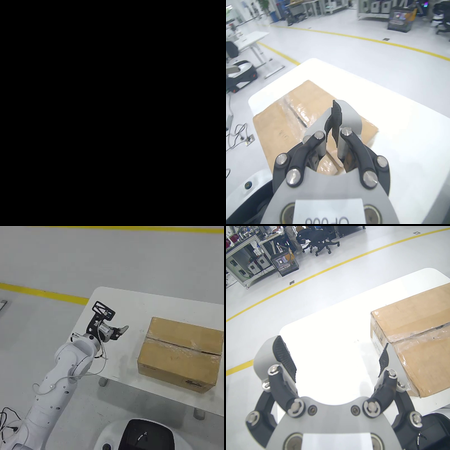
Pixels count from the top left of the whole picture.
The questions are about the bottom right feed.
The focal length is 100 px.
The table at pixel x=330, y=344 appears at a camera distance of 483 mm.
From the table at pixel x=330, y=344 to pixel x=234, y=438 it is 1590 mm.
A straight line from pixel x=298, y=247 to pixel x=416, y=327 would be 3812 mm long.
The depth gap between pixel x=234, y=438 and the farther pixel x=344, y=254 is 1348 mm.
